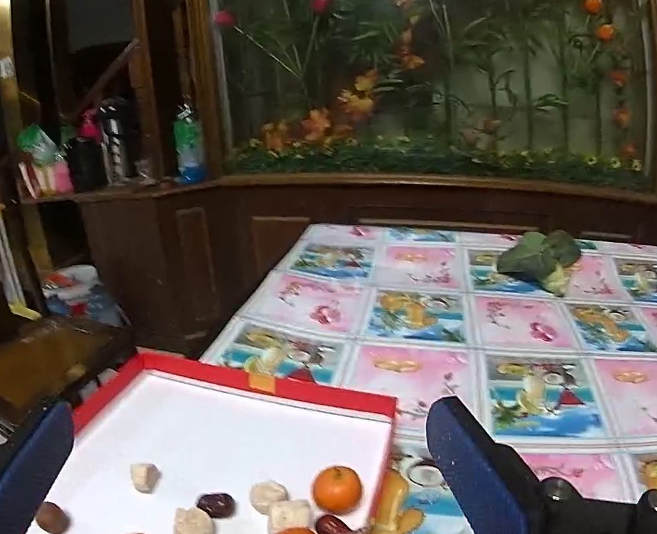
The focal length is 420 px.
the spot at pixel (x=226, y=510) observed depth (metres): 0.250
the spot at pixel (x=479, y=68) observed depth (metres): 1.333
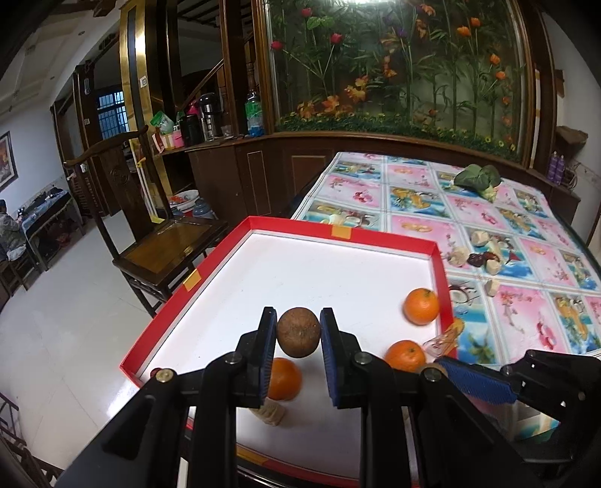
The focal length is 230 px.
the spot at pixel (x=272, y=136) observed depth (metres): 1.344
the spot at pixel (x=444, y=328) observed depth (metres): 0.171
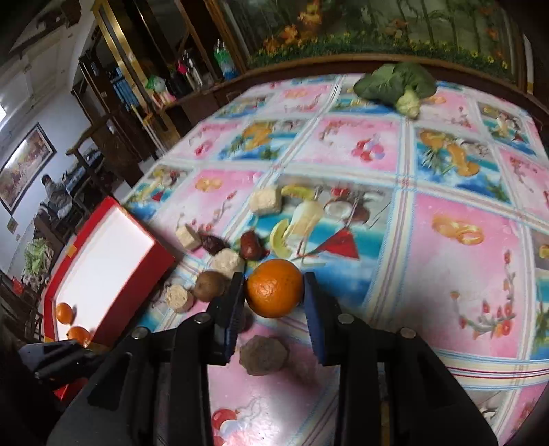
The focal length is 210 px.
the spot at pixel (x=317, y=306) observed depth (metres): 0.087
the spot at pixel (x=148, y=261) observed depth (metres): 0.167
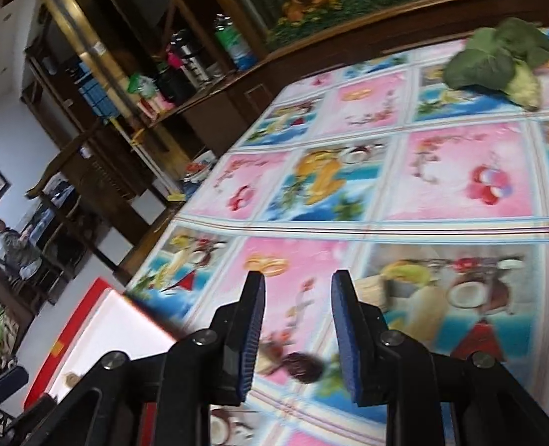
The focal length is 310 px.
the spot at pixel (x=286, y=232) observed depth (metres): 0.302
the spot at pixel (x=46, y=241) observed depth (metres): 2.913
